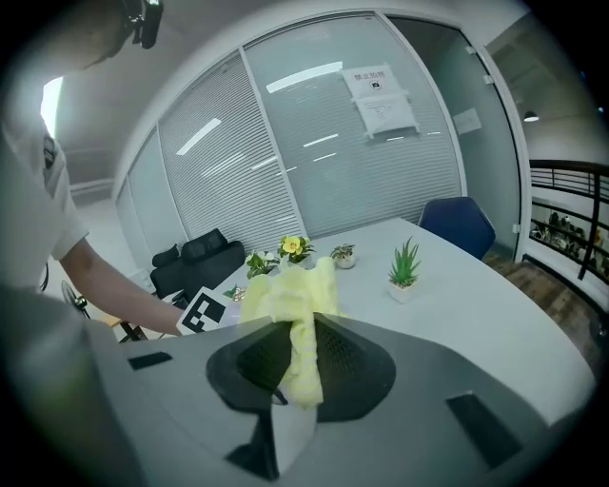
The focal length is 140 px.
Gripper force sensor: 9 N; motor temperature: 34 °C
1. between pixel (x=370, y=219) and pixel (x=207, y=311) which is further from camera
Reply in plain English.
As for pixel (x=370, y=219) and pixel (x=207, y=311), the farther away is pixel (x=370, y=219).
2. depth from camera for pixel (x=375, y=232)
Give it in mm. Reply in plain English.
The camera's distance to pixel (x=375, y=232) comes out to 669 mm.
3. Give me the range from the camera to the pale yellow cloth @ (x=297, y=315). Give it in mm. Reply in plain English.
In camera coordinates, the pale yellow cloth @ (x=297, y=315) has a depth of 98 mm.
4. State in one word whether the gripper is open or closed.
Closed
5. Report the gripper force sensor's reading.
9 N
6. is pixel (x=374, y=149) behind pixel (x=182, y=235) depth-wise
No
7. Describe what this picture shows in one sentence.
A gripper holds a pale yellow cloth over a white table with small potted plants, with a person's arm at the left and a glass-walled room behind.
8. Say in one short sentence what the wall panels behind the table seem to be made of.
They seem to be made of glass.
